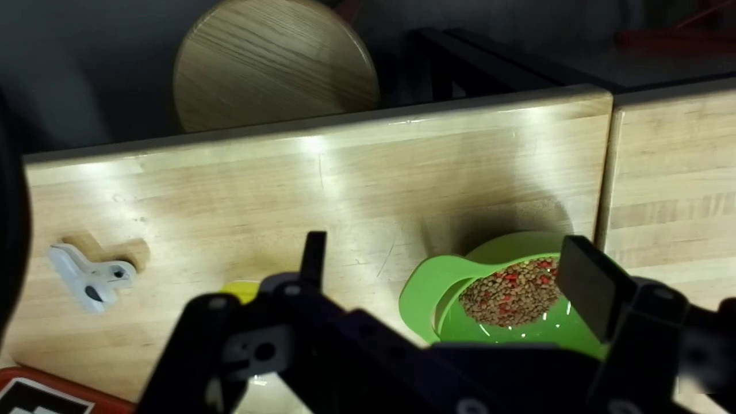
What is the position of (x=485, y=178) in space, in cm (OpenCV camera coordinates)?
(11.2, -2.8, 40.8)

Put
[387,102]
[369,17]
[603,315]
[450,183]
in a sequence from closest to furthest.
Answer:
[603,315] < [450,183] < [369,17] < [387,102]

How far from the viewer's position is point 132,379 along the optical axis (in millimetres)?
516

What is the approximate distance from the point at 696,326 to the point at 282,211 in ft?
1.153

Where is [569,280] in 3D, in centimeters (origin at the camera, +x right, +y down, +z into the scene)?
(7.3, 2.6, 15.2)

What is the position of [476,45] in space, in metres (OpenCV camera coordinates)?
(0.228, -0.342, 0.894)

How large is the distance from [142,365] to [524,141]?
1.639ft

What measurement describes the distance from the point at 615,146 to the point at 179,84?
621 mm

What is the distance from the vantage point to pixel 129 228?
0.421m

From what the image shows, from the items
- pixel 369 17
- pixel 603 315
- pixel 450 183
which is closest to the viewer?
pixel 603 315

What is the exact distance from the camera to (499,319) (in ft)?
1.445

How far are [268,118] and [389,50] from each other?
2.369ft

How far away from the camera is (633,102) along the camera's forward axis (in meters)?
0.386

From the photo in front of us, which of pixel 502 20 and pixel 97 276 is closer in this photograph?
pixel 97 276

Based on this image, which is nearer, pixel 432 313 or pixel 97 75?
pixel 432 313

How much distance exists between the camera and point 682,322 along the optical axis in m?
0.102

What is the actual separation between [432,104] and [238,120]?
0.419 m

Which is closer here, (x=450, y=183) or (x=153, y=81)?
(x=450, y=183)

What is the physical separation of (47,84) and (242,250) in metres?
1.306

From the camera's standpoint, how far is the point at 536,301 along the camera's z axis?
17.59 inches

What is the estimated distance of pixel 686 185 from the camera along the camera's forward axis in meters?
0.416

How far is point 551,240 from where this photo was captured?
36.2 cm

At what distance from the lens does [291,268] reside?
447 mm
